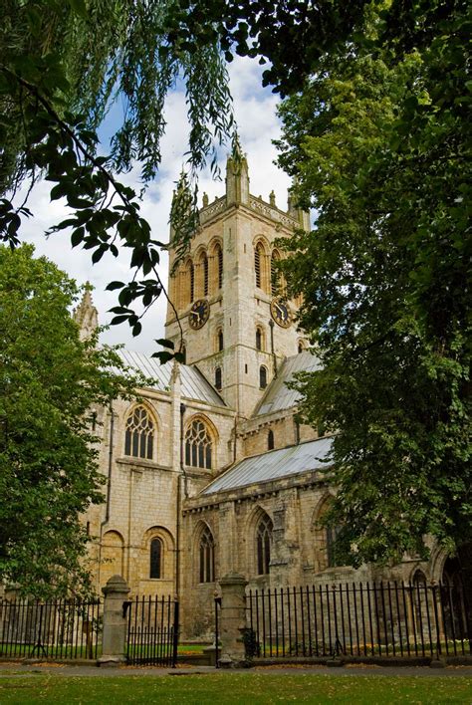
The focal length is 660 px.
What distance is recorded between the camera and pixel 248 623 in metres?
26.6

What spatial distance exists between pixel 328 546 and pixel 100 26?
2368cm

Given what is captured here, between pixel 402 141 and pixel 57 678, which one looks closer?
pixel 402 141

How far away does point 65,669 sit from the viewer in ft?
49.0

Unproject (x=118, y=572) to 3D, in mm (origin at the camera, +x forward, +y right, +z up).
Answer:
(31516, -5611, -10441)

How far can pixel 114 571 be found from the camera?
103ft

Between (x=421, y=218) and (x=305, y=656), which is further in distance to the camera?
(x=305, y=656)

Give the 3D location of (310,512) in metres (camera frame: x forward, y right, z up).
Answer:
(27.58, 3.09, -6.65)

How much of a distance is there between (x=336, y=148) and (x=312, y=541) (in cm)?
1739

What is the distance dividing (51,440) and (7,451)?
126 centimetres

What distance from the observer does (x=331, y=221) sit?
49.2 ft

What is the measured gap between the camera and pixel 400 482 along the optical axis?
13.1 metres

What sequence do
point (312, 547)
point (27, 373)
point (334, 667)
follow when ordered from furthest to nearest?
point (312, 547), point (27, 373), point (334, 667)

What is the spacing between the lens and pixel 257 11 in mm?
6266

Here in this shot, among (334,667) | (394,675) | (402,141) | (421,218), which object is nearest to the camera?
(402,141)

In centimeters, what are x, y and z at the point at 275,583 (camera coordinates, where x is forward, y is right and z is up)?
(2711, 161, -943)

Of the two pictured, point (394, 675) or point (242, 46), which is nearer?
point (242, 46)

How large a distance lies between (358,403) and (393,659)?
208 inches

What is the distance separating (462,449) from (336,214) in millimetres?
5758

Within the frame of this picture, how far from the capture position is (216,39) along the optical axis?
6309 mm

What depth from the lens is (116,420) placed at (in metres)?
34.6

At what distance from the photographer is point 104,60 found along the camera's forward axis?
21.8ft

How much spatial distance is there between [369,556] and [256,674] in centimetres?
318
